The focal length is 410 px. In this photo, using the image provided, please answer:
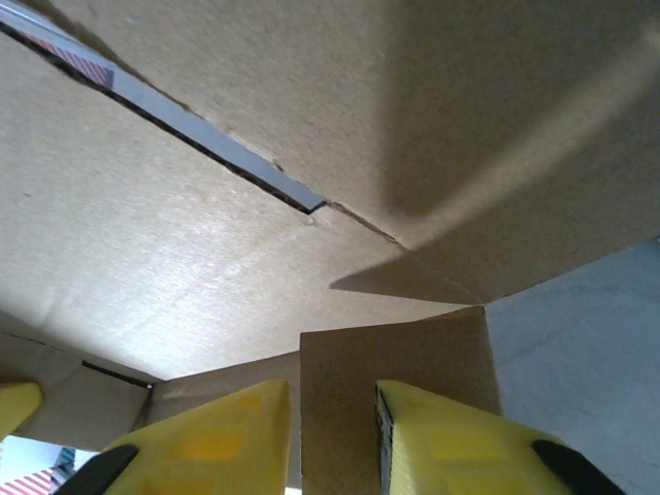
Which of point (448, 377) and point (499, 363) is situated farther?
point (499, 363)

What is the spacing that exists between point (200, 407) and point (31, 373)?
0.787ft

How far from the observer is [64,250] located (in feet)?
0.414

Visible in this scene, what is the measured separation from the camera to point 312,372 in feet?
0.344

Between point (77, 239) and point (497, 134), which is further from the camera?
point (77, 239)

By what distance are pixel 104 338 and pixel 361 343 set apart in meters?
0.162

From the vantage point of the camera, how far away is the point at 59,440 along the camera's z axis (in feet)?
0.848

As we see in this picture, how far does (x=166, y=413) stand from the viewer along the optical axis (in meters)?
0.264

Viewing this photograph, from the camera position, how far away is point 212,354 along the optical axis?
0.646 ft

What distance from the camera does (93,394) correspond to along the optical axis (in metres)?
0.269

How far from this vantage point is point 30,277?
154 mm

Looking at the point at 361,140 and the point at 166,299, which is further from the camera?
the point at 166,299

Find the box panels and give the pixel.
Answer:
[206, 237]

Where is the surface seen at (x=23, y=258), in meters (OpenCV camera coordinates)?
(-0.105, 0.003, 0.139)

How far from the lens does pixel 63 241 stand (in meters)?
0.122

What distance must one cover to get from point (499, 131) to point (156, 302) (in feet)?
0.432

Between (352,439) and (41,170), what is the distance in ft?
0.316

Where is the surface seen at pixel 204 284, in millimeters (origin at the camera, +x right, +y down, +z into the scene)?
(-39, 11, 130)
